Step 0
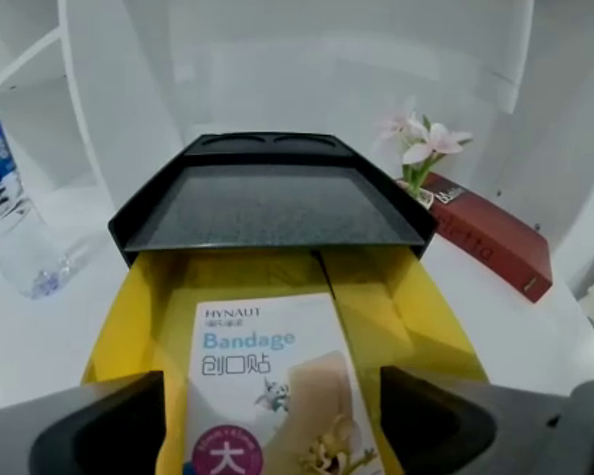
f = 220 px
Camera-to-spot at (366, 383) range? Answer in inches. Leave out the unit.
4.2

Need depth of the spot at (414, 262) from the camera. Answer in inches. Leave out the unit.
5.4

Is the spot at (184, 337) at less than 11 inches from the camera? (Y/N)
Y

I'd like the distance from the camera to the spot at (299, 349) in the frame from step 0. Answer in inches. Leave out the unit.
4.2

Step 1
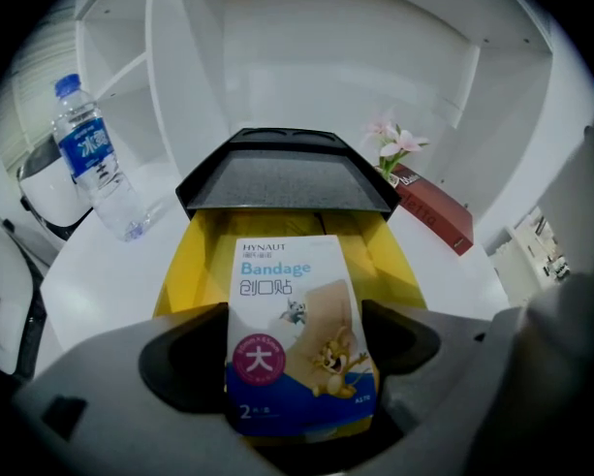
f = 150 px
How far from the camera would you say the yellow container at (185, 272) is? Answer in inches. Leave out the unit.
4.2

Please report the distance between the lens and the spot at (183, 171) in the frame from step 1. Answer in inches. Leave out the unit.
9.3

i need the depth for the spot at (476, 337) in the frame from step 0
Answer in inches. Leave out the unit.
5.9

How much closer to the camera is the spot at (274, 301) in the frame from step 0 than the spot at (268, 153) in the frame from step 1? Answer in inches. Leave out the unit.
2.7

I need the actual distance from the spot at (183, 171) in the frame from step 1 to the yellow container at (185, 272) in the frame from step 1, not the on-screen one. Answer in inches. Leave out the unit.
9.8

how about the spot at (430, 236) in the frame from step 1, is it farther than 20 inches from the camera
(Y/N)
N

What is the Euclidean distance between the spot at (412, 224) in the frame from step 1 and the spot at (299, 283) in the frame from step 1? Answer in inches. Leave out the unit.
9.6

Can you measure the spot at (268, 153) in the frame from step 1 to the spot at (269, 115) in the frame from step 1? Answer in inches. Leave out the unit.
11.0

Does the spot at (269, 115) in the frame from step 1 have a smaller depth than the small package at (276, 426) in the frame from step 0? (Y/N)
N

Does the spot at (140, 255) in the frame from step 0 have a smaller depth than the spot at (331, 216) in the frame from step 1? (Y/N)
Y

